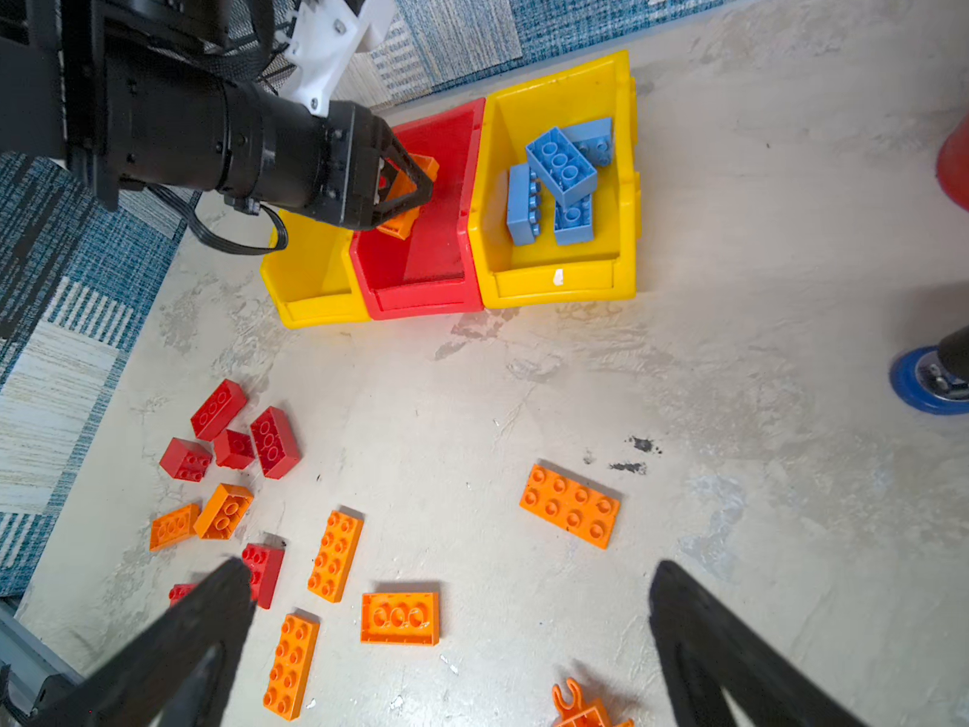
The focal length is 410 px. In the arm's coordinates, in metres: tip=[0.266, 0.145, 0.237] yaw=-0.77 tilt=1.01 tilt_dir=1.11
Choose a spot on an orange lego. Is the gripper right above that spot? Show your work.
Orange lego: at (555, 498)
Where the gripper would land: (591, 584)
Error right in the picture ≈ -0.015 m
Error up in the picture ≈ 0.052 m
Picture right, in the arm's axes = (cos(yaw), sin(yaw)) = (cos(-0.77), sin(-0.77)) = (0.718, -0.696)
Picture up, in the arm's axes = (-sin(yaw), cos(yaw)) = (0.696, 0.718)
Move = error right × picture right + error up × picture up = -0.015 × (0.718, -0.696) + 0.052 × (0.696, 0.718) = (0.025, 0.048) m
Goal = tip + move = (0.266, 0.145) + (0.025, 0.048) = (0.291, 0.193) m
Distance to move = √(0.025² + 0.048²) = 0.054 m
Lined up (within 0.02 m)? 0.054 ≥ 0.02, so no
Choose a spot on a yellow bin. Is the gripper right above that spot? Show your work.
Yellow bin: at (531, 274)
Where the gripper would land: (591, 584)
Error right in the picture ≈ -0.006 m
Error up in the picture ≈ 0.206 m
Picture right, in the arm's axes = (cos(yaw), sin(yaw)) = (cos(-0.77), sin(-0.77)) = (0.718, -0.696)
Picture up, in the arm's axes = (-sin(yaw), cos(yaw)) = (0.696, 0.718)
Move = error right × picture right + error up × picture up = -0.006 × (0.718, -0.696) + 0.206 × (0.696, 0.718) = (0.139, 0.152) m
Goal = tip + move = (0.266, 0.145) + (0.139, 0.152) = (0.405, 0.297) m
Distance to move = √(0.139² + 0.152²) = 0.206 m
Lined up (within 0.02 m)? 0.206 ≥ 0.02, so no
